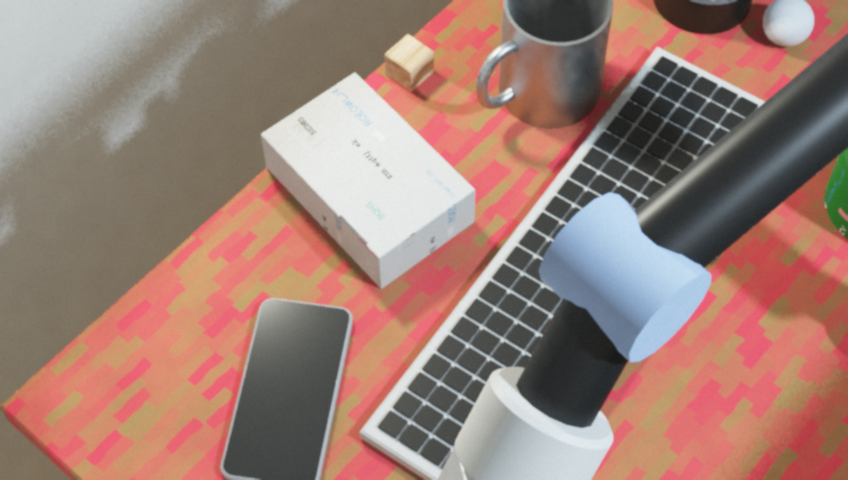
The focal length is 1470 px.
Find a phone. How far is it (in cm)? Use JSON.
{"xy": [287, 392], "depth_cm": 109.6}
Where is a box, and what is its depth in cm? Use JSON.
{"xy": [369, 179], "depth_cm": 114.6}
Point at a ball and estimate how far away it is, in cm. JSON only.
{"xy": [788, 22], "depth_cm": 123.9}
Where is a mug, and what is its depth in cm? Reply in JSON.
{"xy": [547, 68], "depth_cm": 116.0}
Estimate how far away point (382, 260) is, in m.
1.116
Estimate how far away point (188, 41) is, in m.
1.616
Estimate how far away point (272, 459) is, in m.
1.068
